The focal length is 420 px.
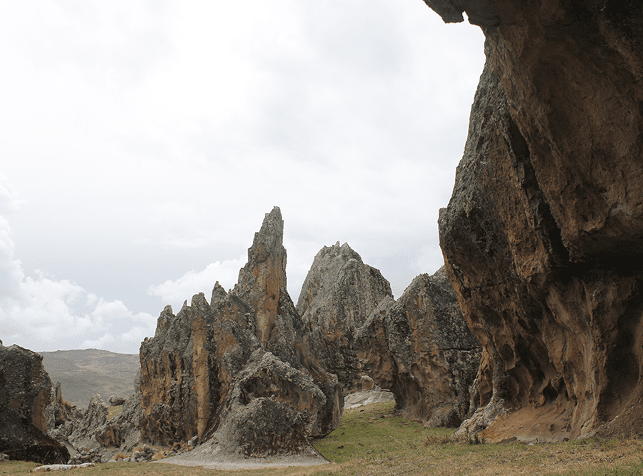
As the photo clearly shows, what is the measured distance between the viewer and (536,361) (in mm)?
21828

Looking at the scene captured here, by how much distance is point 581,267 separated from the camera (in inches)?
618

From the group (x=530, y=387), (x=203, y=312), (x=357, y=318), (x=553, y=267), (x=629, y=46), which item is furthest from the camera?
(x=357, y=318)

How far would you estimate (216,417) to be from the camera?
3438cm

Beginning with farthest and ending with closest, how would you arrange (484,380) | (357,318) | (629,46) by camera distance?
(357,318) > (484,380) > (629,46)

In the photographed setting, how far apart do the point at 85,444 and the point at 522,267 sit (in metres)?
54.6

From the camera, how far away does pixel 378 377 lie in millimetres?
44406

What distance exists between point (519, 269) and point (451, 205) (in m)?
5.12

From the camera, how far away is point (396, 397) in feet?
146

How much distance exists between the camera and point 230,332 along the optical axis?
1519 inches

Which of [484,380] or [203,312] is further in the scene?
[203,312]

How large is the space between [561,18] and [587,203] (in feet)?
17.9

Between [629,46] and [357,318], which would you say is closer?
[629,46]

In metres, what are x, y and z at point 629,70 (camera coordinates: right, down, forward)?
(7.67, -4.19, 10.52)

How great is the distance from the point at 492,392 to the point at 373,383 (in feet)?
137

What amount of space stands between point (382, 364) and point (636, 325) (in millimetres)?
31584

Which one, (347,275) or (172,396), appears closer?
(172,396)

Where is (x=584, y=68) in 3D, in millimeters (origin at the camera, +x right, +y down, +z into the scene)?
(7081, -4554, 11344)

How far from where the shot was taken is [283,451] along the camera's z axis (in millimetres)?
26297

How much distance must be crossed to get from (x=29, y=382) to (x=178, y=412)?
11.7 metres

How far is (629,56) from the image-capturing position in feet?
33.6

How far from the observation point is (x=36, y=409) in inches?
1147

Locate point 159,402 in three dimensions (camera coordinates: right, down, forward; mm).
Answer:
(-15180, 15415, 39562)
